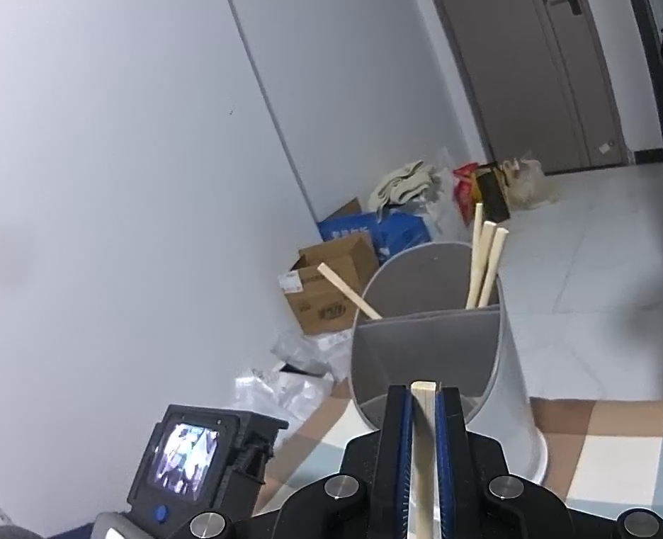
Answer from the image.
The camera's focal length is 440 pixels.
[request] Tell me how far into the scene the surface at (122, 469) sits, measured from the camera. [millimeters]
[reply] Around 934 mm.
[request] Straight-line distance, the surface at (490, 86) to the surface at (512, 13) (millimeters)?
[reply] They're about 464 mm apart.
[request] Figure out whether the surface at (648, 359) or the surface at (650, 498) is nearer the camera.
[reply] Should be the surface at (650, 498).
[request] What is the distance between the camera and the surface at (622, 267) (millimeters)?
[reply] That's 1144 mm.
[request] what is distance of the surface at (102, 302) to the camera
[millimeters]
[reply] 970 mm.
